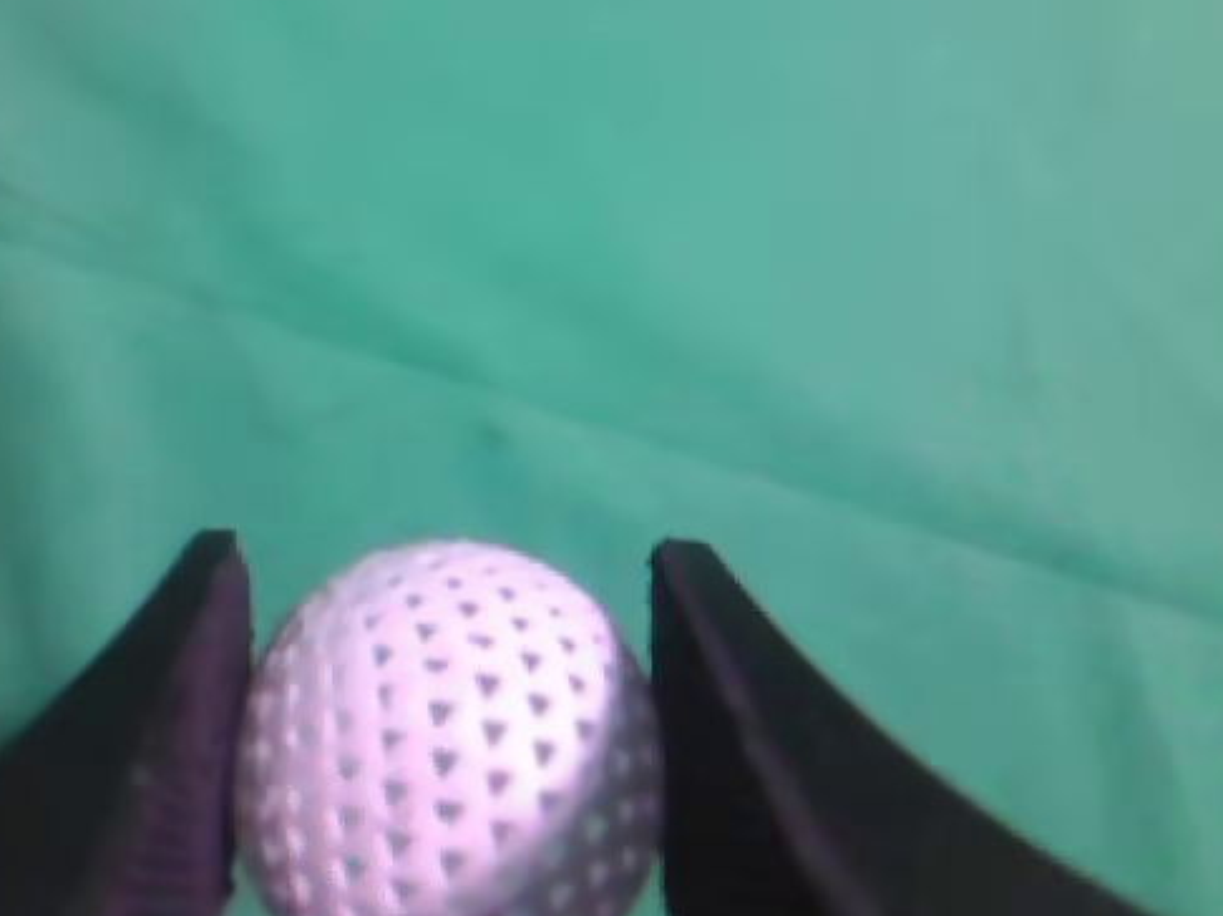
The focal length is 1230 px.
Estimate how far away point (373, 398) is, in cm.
24.6
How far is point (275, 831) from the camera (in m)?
0.10
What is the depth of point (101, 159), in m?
0.25
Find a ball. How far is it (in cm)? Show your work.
Position in the image: (449, 738)
Edges: (245, 733), (655, 733)
Span in pixels = 655 - 245 = 410 px
Real span ≈ 3.4 cm
Distance = focal length · real span / span in pixels = 1230 · 3.4 / 410 = 10.2 cm
